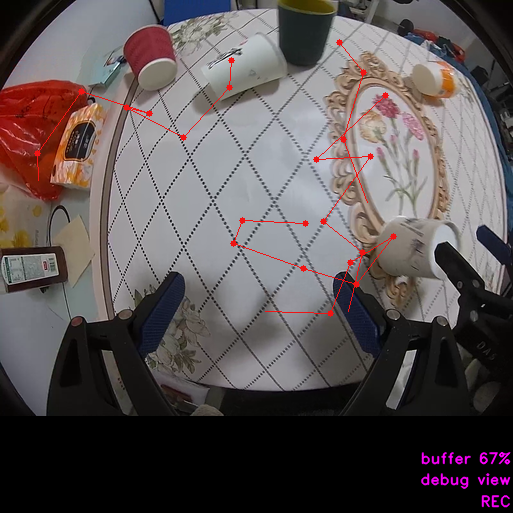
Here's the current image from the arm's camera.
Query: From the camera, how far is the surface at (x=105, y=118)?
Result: Looks like 8.8 in.
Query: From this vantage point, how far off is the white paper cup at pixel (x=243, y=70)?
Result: I'd say 7.0 in.
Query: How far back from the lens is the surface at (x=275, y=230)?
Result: It's roughly 8.4 in from the lens.
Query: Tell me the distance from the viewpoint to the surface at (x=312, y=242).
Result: Roughly 8.3 in.
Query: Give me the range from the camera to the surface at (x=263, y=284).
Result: Approximately 8.3 in.
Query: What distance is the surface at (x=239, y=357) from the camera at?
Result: About 8.1 in from the camera.
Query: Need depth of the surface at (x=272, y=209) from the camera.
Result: The depth is 8.5 in.
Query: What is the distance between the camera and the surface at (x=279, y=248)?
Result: 8.4 in, roughly.
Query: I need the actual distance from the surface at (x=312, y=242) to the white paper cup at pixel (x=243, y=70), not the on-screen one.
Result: Straight line: 8.3 in.
